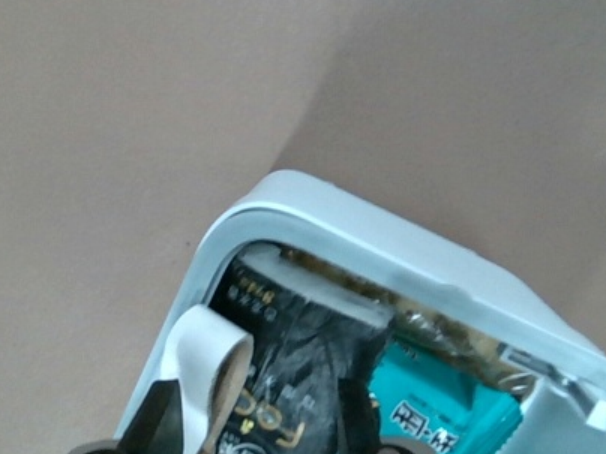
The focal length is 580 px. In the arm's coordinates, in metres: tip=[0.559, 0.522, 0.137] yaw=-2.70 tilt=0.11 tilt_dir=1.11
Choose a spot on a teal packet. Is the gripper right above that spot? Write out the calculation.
Teal packet: pixel (426, 414)
Where the gripper would land: (258, 408)
Offset right in the picture ≈ 0.049 m
Offset up in the picture ≈ -0.008 m
Picture right, in the arm's axes = (cos(yaw), sin(yaw)) = (cos(-2.70), sin(-2.70)) = (-0.904, -0.427)
Picture up, in the arm's axes = (-sin(yaw), cos(yaw)) = (0.427, -0.904)
Move = offset right · picture right + offset up · picture up = 0.049 · (-0.904, -0.427) + (-0.008) · (0.427, -0.904) = (-0.048, -0.014) m
New position = tip + move = (0.559, 0.522) + (-0.048, -0.014) = (0.511, 0.508) m
Distance to move = √((-0.048)² + (-0.014)²) = 0.050 m
Lined up (within 0.02 m)? 0.050 ≥ 0.02, so no
